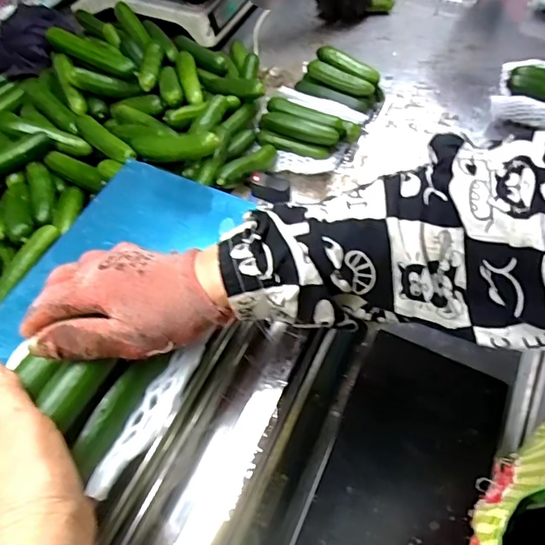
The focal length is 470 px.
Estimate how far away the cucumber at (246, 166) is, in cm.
65.8
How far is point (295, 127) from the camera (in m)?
0.689
